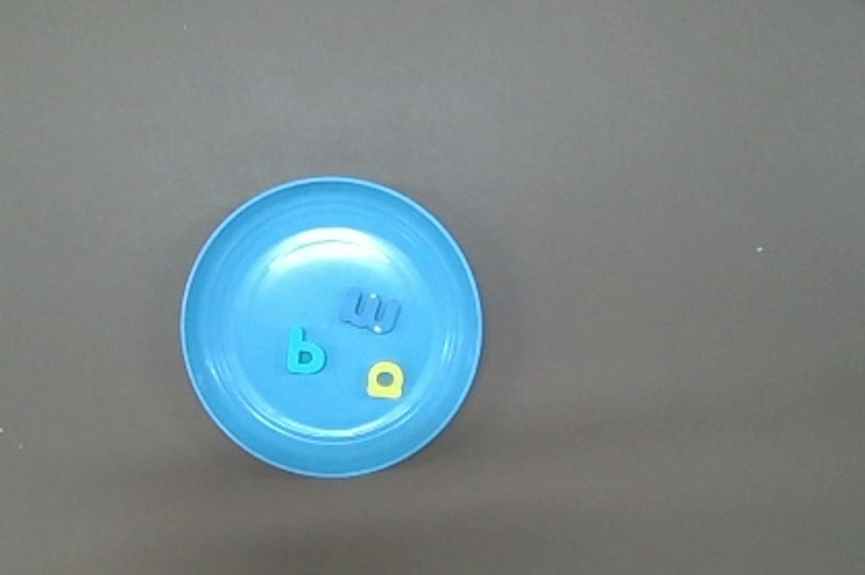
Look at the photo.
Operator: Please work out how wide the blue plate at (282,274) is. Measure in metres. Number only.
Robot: 0.199
